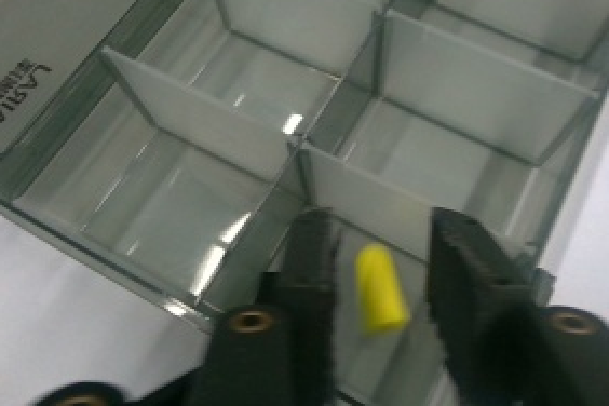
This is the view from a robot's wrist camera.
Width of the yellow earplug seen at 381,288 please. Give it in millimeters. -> Just about 13 mm.
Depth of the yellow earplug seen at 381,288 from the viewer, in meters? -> Estimated at 0.13 m.
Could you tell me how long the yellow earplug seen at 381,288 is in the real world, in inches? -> close to 1 in
